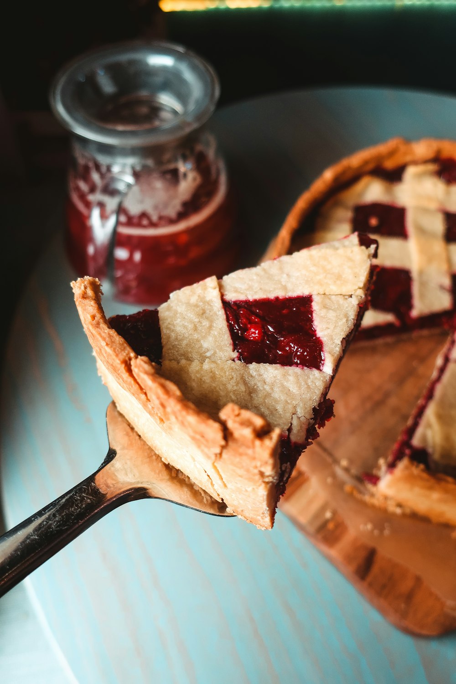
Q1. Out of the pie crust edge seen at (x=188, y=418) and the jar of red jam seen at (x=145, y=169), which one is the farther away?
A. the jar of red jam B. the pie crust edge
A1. A.

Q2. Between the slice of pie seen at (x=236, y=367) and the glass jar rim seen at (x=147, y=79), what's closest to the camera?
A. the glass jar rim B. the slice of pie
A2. B.

